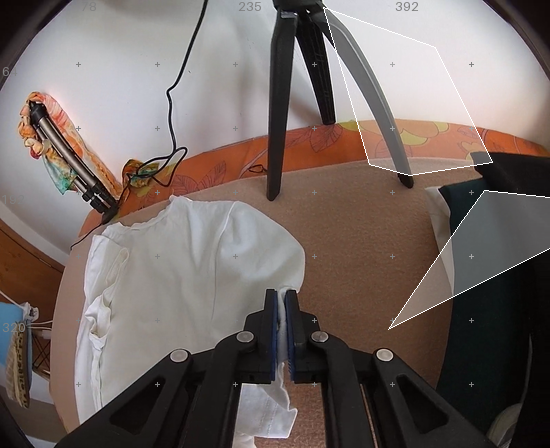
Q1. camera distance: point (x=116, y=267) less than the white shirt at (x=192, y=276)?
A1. nope

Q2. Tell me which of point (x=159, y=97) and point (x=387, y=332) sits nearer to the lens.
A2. point (x=387, y=332)

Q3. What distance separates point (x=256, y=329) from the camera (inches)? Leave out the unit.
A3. 3.3

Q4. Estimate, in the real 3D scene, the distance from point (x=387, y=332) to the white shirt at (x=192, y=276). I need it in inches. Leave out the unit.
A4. 6.2

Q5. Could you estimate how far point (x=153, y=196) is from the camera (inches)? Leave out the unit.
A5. 11.4

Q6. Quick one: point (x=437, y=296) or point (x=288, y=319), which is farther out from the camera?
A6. point (x=437, y=296)

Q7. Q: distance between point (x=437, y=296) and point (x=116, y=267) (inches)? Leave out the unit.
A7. 13.5

